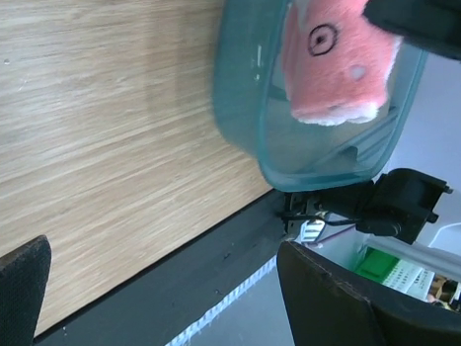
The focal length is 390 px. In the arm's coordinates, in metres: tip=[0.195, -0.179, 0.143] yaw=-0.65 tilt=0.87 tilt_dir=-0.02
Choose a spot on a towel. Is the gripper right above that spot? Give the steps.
Towel: pixel (338, 57)
Spot straight below the gripper: (16, 160)
Error right in the picture ≈ 0.168 m
Error up in the picture ≈ 0.058 m
Picture right, in the arm's axes = (cos(yaw), sin(yaw)) = (cos(-0.65), sin(-0.65)) = (0.796, -0.605)
Picture up, in the arm's axes = (-sin(yaw), cos(yaw)) = (0.605, 0.796)
Move = error right × picture right + error up × picture up = 0.168 × (0.796, -0.605) + 0.058 × (0.605, 0.796) = (0.169, -0.055) m
New position = tip + move = (0.195, -0.179) + (0.169, -0.055) = (0.364, -0.234) m
Distance to move = √(0.169² + (-0.055)²) = 0.178 m
Lined up (within 0.02 m)? 0.178 ≥ 0.02, so no
